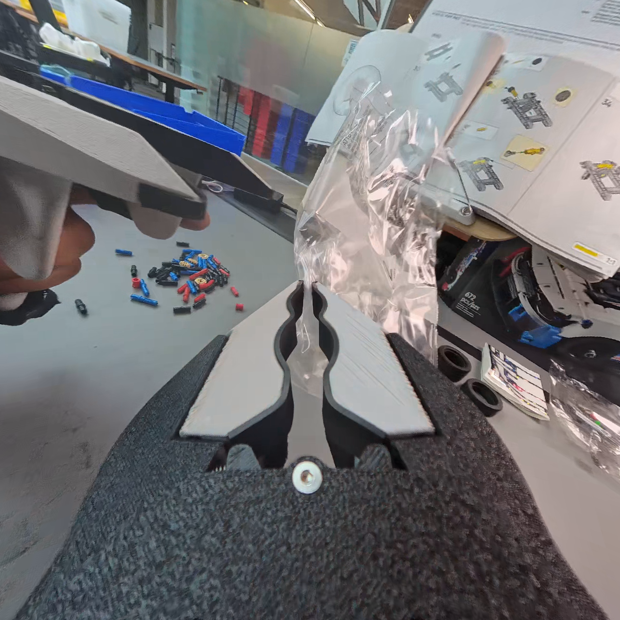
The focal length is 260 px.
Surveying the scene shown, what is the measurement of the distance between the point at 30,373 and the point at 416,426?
242mm

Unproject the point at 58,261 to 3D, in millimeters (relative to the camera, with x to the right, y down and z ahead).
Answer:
(-130, -25, 135)

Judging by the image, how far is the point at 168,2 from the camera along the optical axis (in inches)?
190.72

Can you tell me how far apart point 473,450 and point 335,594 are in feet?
0.136

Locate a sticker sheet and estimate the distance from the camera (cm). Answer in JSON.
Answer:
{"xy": [516, 386], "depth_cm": 34.3}

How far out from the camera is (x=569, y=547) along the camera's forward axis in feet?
0.670

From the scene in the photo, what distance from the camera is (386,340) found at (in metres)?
0.093

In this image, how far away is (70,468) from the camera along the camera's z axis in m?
0.145

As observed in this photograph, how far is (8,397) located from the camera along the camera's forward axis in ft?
0.528

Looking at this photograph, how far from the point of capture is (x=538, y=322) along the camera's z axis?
16.28 inches

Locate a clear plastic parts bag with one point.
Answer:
(369, 201)

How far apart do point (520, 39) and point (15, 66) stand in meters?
0.531

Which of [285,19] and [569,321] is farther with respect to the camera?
[285,19]

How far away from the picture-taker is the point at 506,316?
17.30 inches

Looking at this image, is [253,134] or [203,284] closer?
[203,284]

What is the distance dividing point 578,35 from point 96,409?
0.643 metres

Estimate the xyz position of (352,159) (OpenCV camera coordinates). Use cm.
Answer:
(2.5, -8.9, 15.4)

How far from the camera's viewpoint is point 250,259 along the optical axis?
39.2cm

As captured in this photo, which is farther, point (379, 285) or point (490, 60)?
point (490, 60)

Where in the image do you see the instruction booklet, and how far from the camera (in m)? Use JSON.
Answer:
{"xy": [536, 117], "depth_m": 0.319}
